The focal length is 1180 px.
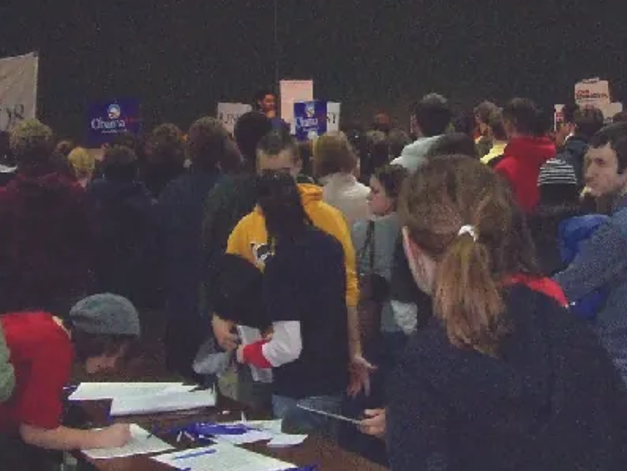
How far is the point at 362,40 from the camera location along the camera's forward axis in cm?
1317

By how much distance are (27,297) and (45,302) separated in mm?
262

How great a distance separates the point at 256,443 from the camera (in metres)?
3.24

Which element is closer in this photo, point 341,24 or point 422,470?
point 422,470

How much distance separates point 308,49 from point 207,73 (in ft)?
3.88

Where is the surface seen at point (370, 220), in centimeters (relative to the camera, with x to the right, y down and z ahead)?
(22, -6, 464)

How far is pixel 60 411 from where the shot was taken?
10.2 feet

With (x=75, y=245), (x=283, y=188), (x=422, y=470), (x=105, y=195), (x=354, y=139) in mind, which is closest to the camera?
(x=422, y=470)

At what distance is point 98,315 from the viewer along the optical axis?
331 centimetres

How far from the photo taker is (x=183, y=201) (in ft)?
16.2

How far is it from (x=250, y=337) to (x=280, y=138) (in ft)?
2.66

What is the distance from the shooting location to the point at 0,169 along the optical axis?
23.3 feet

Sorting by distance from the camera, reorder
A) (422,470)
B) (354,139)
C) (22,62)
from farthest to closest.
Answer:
(22,62) → (354,139) → (422,470)

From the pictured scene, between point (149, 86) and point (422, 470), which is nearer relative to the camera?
point (422, 470)

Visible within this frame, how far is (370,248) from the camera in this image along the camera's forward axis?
4.62m

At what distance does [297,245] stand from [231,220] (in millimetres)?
764

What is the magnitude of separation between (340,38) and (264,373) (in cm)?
966

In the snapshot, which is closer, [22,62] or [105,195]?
[105,195]

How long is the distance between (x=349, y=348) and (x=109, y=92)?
8.78 m

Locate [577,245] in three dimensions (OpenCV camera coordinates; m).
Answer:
(0.77, 0.03, 3.40)

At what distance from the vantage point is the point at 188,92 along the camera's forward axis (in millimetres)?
12526

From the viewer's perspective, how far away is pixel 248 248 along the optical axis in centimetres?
386

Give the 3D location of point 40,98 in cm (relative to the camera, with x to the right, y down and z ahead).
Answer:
(-274, -137, 1197)
